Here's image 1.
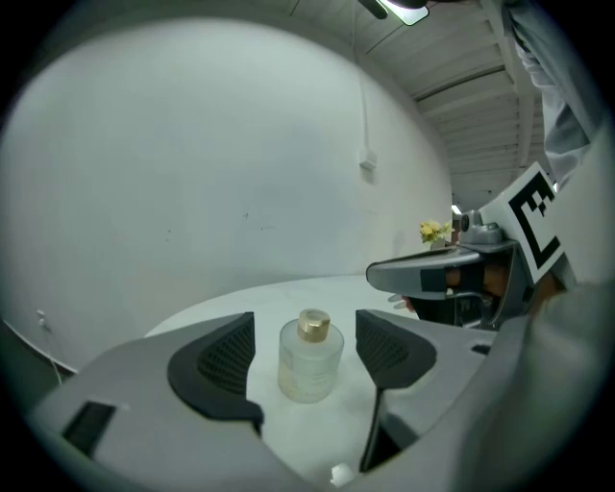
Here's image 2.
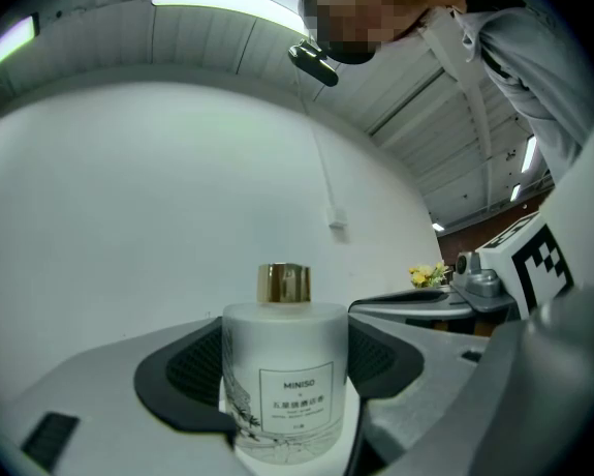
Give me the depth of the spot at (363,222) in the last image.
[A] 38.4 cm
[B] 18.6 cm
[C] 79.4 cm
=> C
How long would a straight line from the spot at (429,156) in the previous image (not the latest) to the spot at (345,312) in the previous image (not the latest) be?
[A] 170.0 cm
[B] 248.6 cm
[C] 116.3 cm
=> A
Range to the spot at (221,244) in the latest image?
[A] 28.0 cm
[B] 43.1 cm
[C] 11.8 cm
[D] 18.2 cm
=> B
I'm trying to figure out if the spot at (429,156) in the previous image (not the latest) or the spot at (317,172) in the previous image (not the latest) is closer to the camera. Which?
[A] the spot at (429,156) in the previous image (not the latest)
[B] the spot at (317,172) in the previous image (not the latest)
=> B
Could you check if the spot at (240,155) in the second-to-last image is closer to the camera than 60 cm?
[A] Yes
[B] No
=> A
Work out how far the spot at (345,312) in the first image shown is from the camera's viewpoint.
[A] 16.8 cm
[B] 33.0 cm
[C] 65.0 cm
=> B
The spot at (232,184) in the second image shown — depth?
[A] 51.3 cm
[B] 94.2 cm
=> A
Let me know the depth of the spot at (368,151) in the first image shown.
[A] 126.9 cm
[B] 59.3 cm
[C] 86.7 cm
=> B
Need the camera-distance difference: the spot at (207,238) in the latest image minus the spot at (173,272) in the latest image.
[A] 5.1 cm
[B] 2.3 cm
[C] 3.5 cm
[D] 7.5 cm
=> D
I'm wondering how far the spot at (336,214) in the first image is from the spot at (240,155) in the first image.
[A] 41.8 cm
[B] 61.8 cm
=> A
